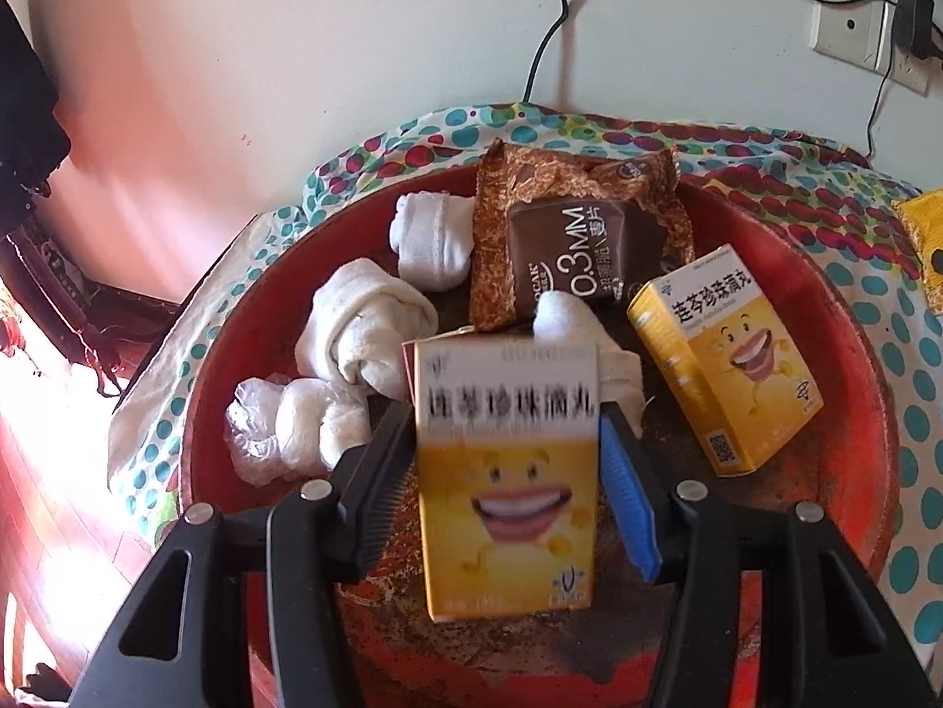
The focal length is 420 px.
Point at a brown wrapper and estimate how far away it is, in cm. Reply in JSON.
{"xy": [564, 222], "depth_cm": 20.9}
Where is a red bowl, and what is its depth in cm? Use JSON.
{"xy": [395, 639], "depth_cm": 11.5}
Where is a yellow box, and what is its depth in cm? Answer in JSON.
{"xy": [730, 363], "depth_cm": 14.3}
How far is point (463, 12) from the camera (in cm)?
35.4
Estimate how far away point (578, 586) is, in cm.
9.7
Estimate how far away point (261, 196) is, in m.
0.610
